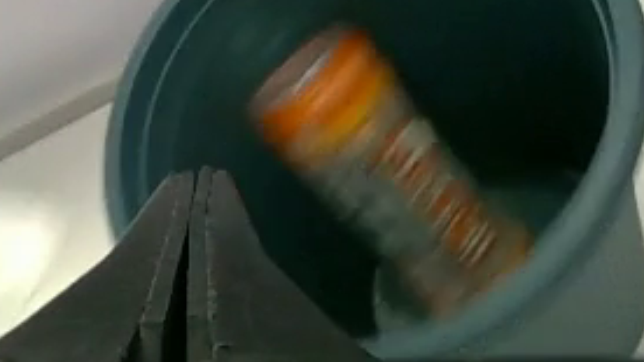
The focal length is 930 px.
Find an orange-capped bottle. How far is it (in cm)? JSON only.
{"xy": [332, 108], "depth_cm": 42.7}
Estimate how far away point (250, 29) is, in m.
0.47
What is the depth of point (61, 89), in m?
0.82
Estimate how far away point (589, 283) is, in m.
0.36
